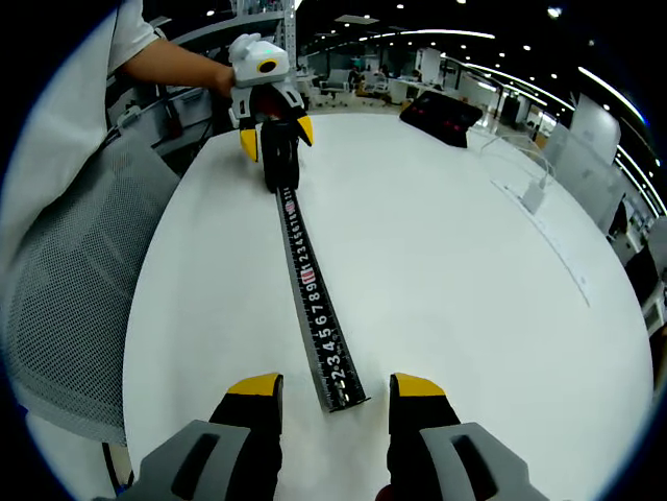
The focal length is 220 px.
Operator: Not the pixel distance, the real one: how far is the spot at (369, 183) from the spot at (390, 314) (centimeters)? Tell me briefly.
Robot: About 17.8 centimetres.
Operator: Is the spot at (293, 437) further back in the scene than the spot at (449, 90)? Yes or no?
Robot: No
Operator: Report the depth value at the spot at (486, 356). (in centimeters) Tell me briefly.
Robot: About 13.6 centimetres.
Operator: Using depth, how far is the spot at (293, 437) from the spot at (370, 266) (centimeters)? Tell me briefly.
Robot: Around 14.6 centimetres, point to point.
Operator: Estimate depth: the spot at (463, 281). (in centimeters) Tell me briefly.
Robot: 17.9 centimetres, roughly.
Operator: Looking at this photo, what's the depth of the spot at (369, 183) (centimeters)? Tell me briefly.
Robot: The camera is 26.9 centimetres from the spot at (369, 183).
